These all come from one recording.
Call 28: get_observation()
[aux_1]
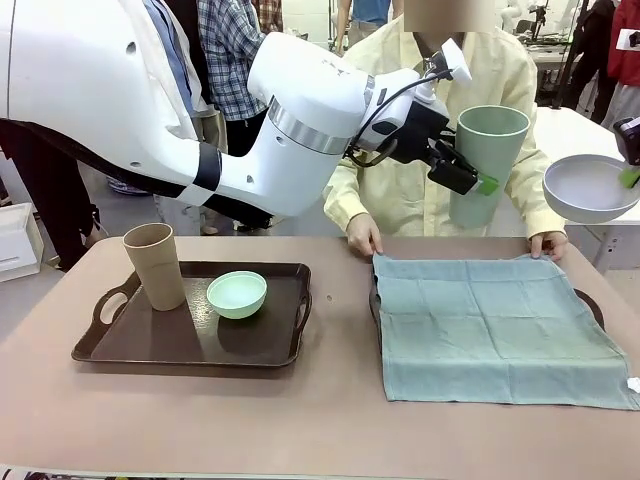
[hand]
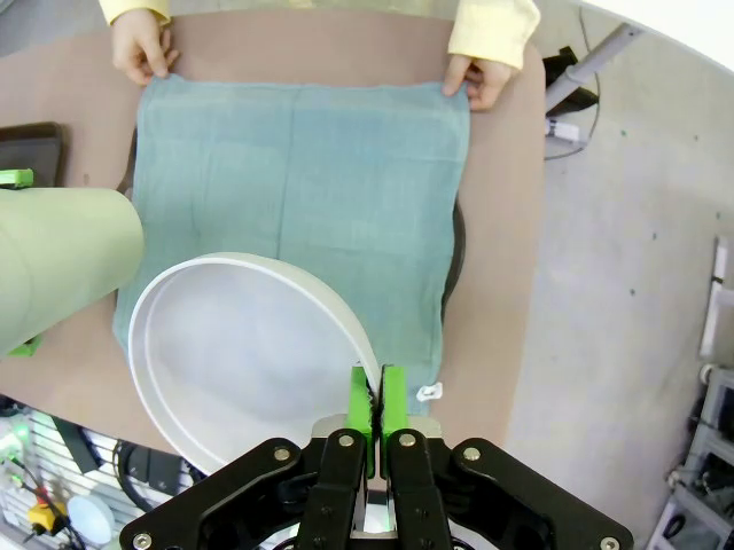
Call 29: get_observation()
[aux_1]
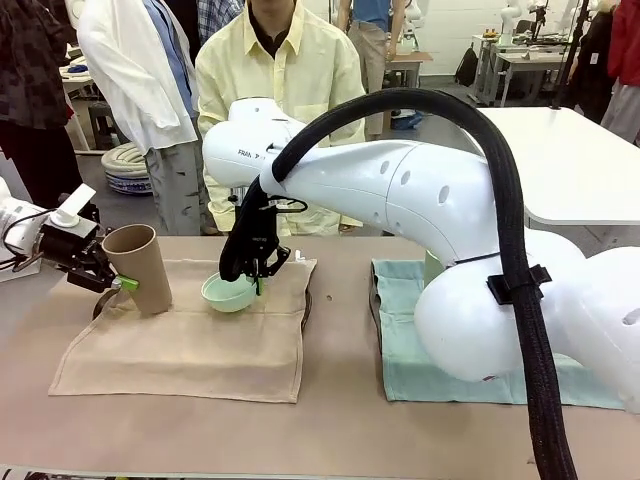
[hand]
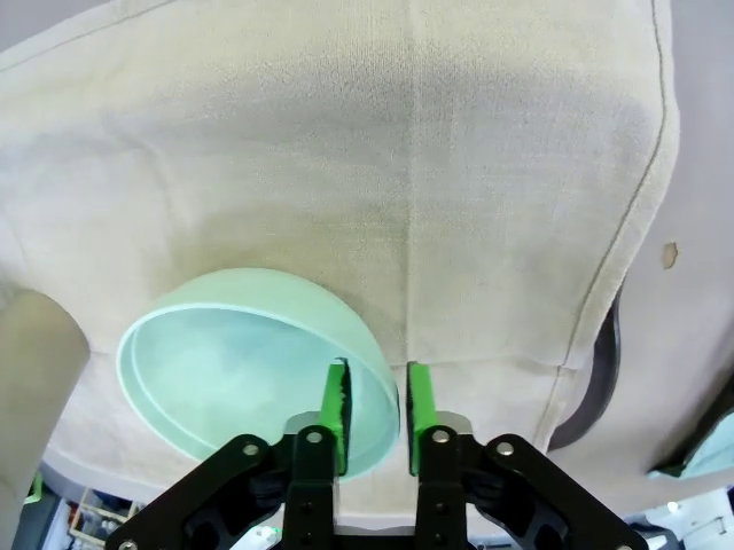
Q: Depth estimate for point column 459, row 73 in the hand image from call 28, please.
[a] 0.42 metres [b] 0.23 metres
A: [a]
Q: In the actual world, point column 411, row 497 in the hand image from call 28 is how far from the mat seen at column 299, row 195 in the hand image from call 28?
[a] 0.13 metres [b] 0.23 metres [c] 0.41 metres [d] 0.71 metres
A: [c]
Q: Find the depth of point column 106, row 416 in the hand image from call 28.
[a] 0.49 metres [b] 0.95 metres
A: [a]
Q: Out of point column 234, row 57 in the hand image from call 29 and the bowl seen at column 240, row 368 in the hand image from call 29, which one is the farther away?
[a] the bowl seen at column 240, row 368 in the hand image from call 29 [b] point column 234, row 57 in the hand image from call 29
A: [a]
